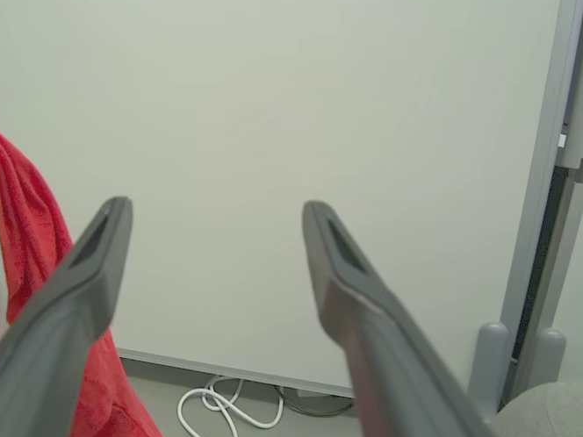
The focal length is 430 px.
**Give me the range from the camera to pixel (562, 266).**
0.682m

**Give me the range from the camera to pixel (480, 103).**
0.614m

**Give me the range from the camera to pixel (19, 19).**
0.624m

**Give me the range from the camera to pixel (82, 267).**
0.081m

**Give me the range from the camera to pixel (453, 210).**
0.669m

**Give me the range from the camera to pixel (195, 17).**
0.602m

